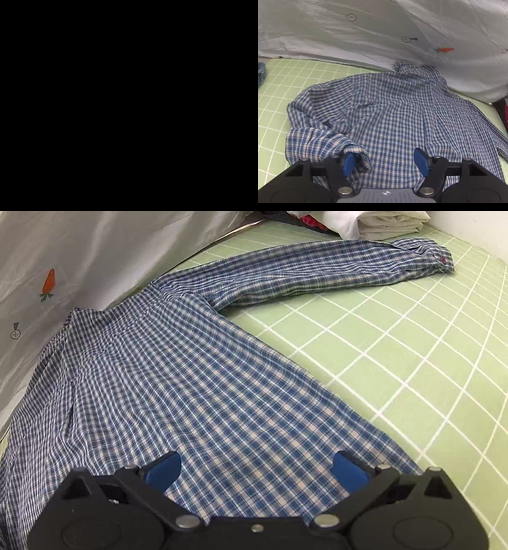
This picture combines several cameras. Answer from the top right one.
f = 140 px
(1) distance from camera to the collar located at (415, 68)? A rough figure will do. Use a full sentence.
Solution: Seen from the camera, the collar located at (415, 68) lies at a depth of 459mm.
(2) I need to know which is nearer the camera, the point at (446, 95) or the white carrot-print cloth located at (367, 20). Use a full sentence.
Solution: In the depth comparison of the point at (446, 95) and the white carrot-print cloth located at (367, 20), the closer one is the white carrot-print cloth located at (367, 20).
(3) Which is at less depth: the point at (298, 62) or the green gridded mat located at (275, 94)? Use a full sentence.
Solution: Between the green gridded mat located at (275, 94) and the point at (298, 62), the nearer to the camera turns out to be the green gridded mat located at (275, 94).
